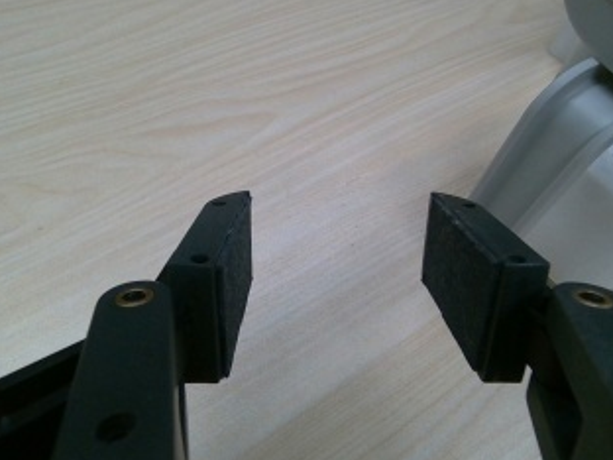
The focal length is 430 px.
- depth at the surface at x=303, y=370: 6 inches.
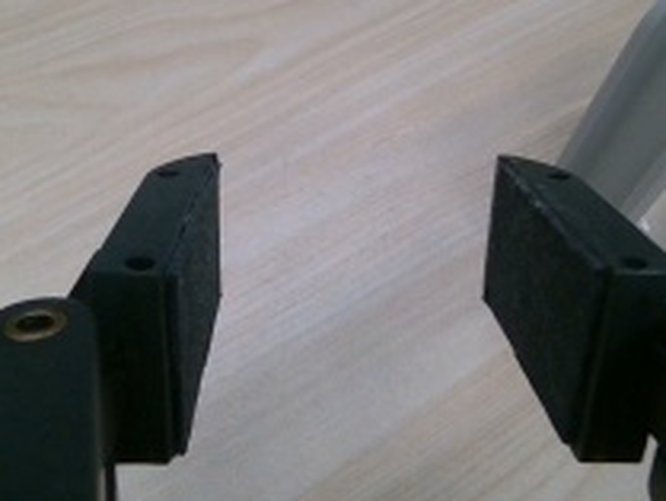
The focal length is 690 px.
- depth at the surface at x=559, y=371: 4 inches.
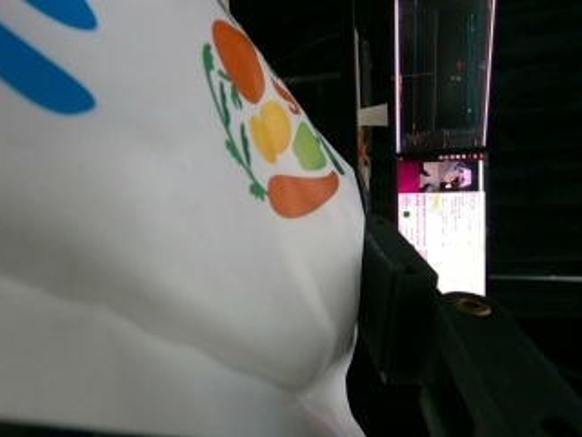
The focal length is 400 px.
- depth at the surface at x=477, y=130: 159 inches.
